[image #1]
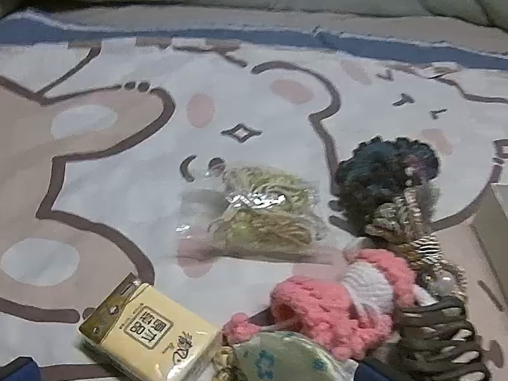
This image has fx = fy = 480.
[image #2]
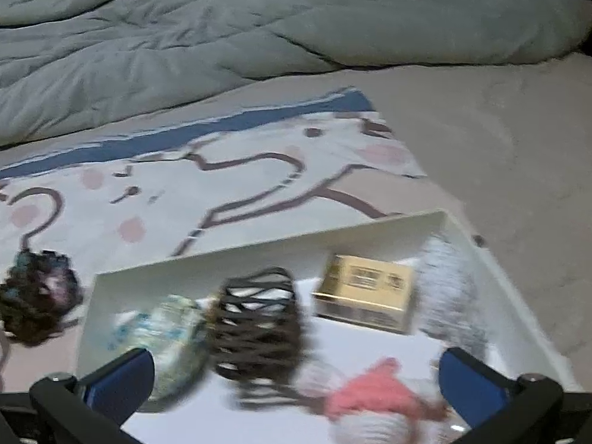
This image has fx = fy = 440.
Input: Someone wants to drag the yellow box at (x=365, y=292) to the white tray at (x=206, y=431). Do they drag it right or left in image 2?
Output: left
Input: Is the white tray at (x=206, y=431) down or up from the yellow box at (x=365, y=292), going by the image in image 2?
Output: down
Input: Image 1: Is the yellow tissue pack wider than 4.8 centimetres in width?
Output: Yes
